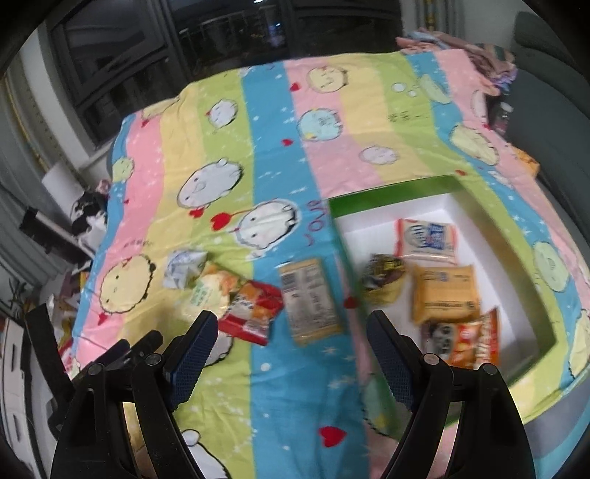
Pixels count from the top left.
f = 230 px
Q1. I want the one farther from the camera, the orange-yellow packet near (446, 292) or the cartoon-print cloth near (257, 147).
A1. cartoon-print cloth

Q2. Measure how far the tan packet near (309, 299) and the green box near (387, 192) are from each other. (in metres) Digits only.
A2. 0.167

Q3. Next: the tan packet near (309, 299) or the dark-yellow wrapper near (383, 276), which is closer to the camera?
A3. dark-yellow wrapper

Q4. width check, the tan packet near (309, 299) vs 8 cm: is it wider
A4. no

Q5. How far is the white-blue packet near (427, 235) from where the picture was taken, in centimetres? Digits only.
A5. 27.0

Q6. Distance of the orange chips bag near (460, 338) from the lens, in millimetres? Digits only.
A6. 158

